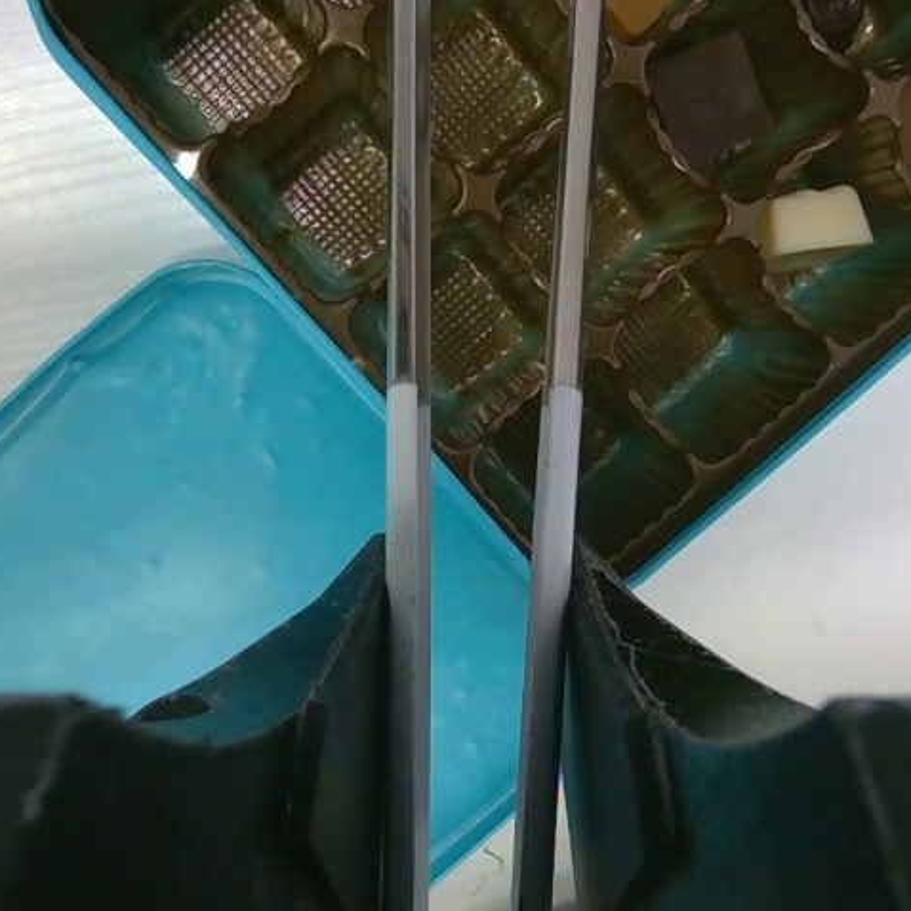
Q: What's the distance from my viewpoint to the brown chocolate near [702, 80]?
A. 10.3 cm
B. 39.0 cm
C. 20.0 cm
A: C. 20.0 cm
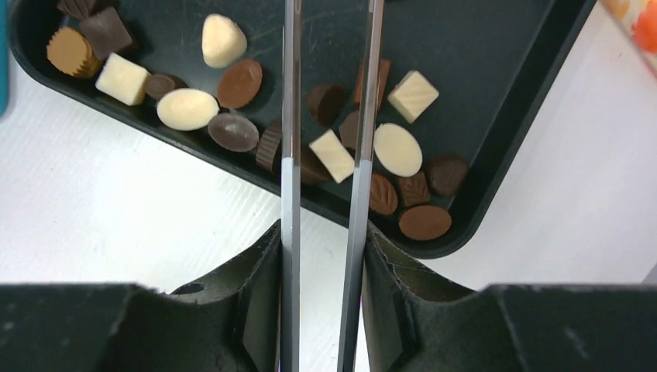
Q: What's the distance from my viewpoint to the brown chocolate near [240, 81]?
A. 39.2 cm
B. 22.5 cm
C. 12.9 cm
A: B. 22.5 cm
